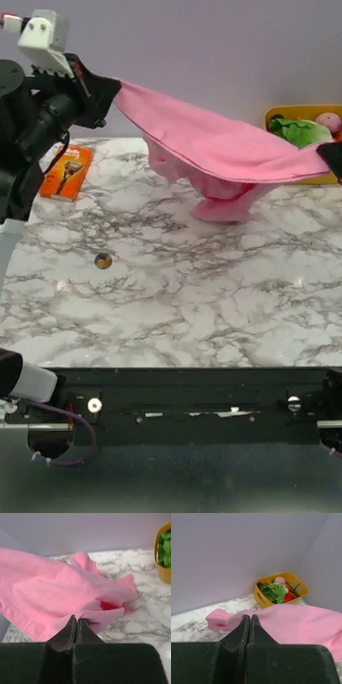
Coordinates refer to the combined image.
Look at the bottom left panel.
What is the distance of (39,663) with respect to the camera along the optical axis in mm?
33

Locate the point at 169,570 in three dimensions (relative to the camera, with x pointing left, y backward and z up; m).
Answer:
(-0.264, -0.436, 0.089)

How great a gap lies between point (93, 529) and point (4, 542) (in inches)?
21.82

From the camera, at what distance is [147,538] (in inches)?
23.86

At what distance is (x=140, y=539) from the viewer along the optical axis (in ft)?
2.04

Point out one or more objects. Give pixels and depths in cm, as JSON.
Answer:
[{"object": "shirt", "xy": [40, 588], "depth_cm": 24.5}]

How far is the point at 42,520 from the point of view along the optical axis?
678 mm

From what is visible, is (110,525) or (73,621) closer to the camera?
(73,621)

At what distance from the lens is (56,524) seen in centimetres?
67.5

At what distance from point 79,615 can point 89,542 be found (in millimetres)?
675

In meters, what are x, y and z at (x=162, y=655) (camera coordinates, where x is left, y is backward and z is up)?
(-0.250, -0.448, -0.185)

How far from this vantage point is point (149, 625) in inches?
19.74

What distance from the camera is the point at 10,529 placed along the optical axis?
2.650ft

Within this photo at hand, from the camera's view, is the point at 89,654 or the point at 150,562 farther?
the point at 150,562

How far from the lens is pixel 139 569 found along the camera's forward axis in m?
0.61

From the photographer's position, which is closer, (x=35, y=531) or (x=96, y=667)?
(x=96, y=667)

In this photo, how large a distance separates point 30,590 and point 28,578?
0.03 meters

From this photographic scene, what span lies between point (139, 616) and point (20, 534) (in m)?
0.80
